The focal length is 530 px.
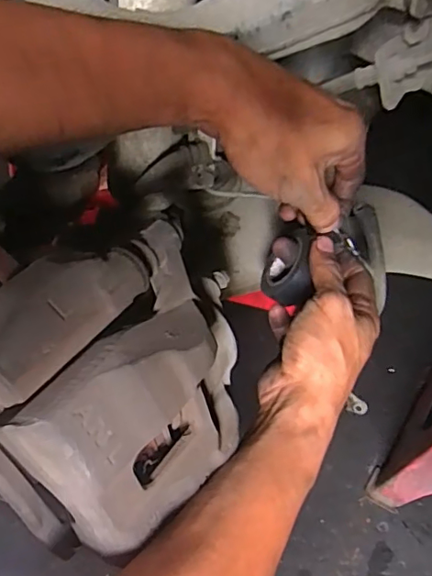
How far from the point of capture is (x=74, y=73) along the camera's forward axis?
25.8 cm

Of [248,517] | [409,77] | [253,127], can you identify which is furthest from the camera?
[409,77]

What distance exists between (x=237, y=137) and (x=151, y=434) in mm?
170

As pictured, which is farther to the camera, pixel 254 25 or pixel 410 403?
pixel 410 403

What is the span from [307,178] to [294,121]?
0.034 metres

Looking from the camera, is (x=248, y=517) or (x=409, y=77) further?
(x=409, y=77)

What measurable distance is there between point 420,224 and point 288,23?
0.237m

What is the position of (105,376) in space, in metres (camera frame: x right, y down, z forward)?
(-0.050, 0.041, 0.239)

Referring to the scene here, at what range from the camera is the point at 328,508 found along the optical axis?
0.665 meters

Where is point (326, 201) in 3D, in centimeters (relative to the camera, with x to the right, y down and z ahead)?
(7.1, -5.2, 35.4)

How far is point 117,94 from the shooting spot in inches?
10.83

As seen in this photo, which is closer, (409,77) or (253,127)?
(253,127)

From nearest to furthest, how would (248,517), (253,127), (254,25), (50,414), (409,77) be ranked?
(50,414) < (248,517) < (253,127) < (254,25) < (409,77)

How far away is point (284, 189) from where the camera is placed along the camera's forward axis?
335mm

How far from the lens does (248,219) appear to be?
522mm

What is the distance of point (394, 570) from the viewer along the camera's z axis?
1.983 ft

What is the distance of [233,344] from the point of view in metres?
0.333

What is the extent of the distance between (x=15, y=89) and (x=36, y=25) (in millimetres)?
33

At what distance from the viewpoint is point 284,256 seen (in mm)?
419

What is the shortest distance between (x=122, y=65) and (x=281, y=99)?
0.089m

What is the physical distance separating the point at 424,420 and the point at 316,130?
51.5 cm

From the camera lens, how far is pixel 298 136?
1.054ft

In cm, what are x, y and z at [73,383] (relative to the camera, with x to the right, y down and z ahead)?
(-6.4, 4.4, 23.7)
